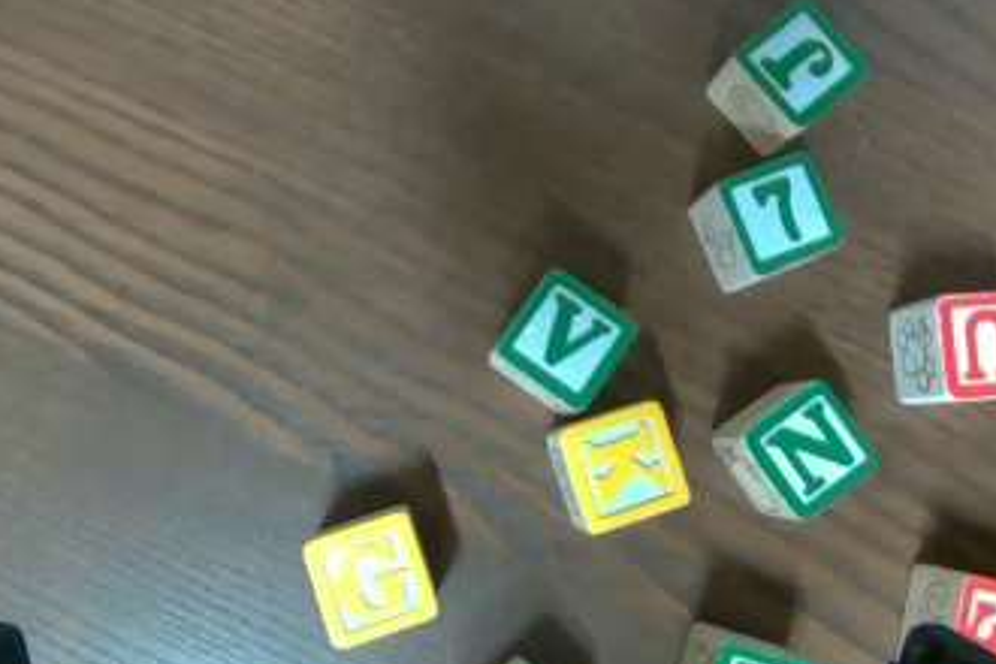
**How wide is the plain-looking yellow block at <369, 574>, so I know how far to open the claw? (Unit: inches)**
The plain-looking yellow block at <369, 574>: about 1.2 inches.

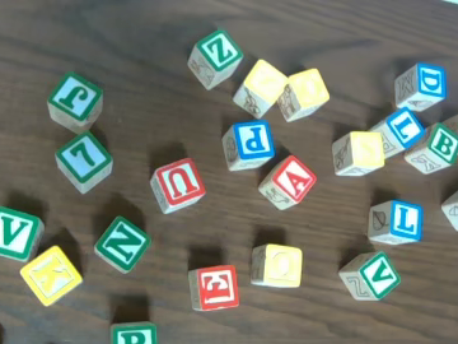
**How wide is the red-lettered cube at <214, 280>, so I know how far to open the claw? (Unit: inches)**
The red-lettered cube at <214, 280>: about 1.3 inches.

